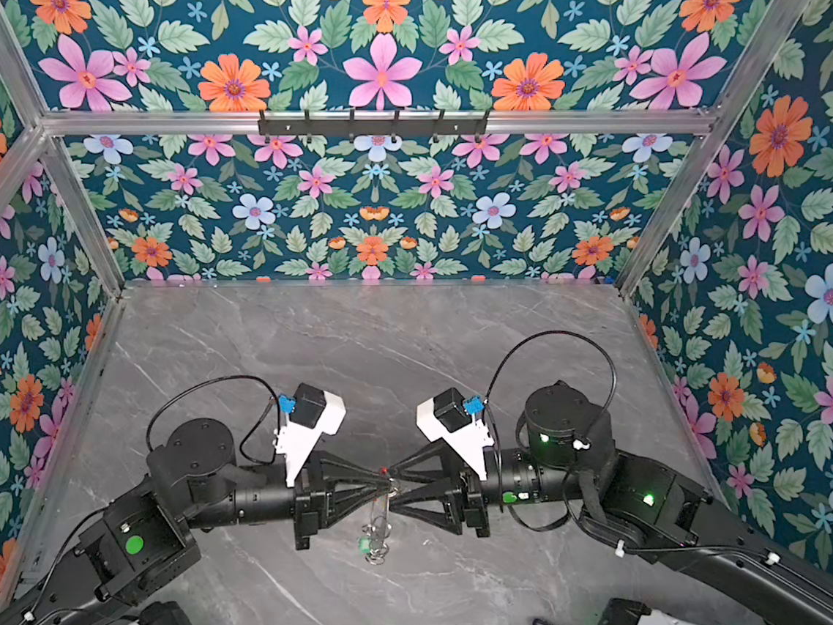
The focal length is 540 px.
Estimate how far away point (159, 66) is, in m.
0.88
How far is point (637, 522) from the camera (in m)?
0.47
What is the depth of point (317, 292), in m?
1.21
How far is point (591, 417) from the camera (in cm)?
47.3
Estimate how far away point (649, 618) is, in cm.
64.9
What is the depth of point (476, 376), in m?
1.08
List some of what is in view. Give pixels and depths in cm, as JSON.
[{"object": "black hook rail", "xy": [350, 124], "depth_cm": 94.1}]
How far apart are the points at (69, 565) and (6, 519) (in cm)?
55.7
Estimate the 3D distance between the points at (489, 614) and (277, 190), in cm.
84.2
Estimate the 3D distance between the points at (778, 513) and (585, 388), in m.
0.35
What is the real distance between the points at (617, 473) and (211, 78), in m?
0.84
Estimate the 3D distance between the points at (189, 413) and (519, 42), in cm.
86.1
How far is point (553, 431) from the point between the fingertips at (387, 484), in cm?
17.6
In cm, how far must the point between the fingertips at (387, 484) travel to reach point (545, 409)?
17.6
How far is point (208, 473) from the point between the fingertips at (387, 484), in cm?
19.5
